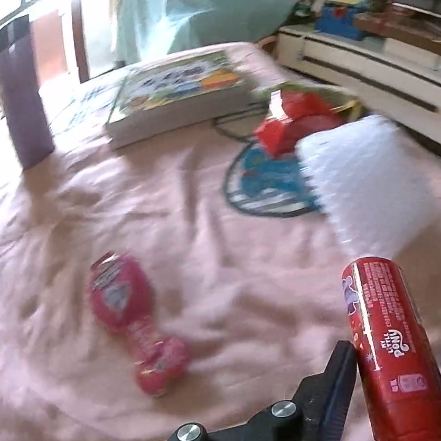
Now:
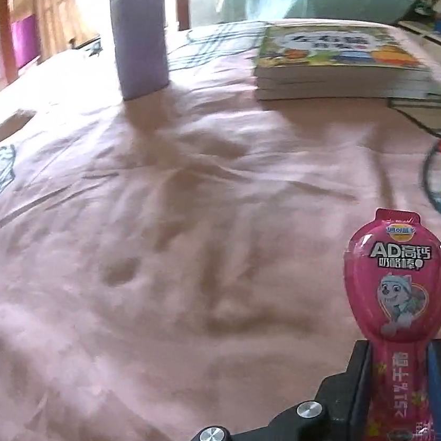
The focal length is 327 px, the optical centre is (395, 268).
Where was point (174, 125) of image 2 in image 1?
[56, 186]
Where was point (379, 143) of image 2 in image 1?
[195, 162]
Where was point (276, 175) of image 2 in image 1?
[118, 210]
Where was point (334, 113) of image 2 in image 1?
[165, 145]
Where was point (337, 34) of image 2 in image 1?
[180, 69]
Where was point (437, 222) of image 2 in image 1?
[230, 217]
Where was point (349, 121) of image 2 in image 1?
[175, 150]
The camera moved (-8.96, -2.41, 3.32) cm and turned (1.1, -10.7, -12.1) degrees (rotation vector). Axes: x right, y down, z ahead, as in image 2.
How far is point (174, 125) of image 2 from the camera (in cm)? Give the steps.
In image 1: (56, 186)
Lens distortion: too large to triangulate
Estimated depth ≈ 19.4 cm
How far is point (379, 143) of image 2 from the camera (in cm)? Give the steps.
In image 1: (195, 162)
Lens distortion: too large to triangulate
Estimated depth ≈ 21.7 cm
